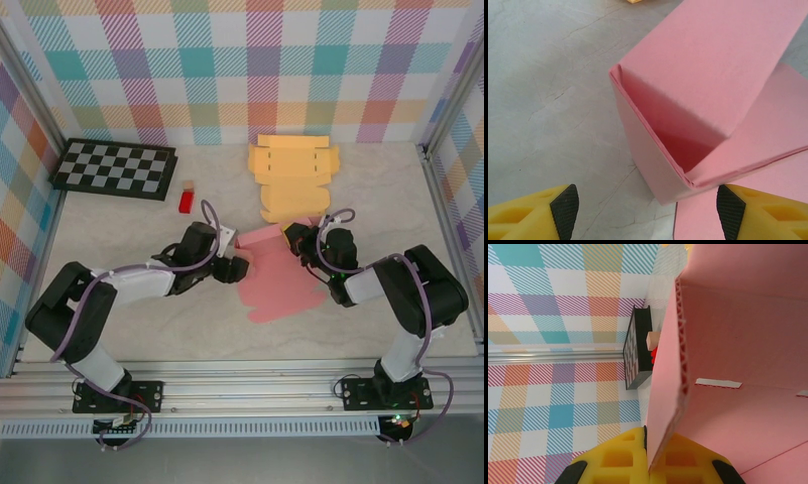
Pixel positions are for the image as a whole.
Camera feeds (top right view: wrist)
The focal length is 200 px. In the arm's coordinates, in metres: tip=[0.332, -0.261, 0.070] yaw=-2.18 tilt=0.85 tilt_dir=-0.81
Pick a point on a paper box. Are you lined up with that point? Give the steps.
Paper box: pixel (698, 100)
Going straight down, the gripper lands at: (630, 196)
Gap right in the picture ≈ 0.004 m
Gap up in the picture ≈ 0.024 m
Picture right, in the arm's axes = (cos(yaw), sin(yaw)) = (cos(-2.18), sin(-2.18)) = (-0.572, -0.820)
Picture up, in the arm's axes = (-sin(yaw), cos(yaw)) = (0.820, -0.572)
Move = gap right × picture right + gap up × picture up = 0.004 × (-0.572, -0.820) + 0.024 × (0.820, -0.572) = (0.017, -0.017) m
New position = tip + move = (0.332, -0.261) + (0.017, -0.017) = (0.349, -0.278) m
Length of the move = √(0.017² + (-0.017)²) = 0.024 m
Lined up (within 0.02 m)? 0.024 ≥ 0.02, so no
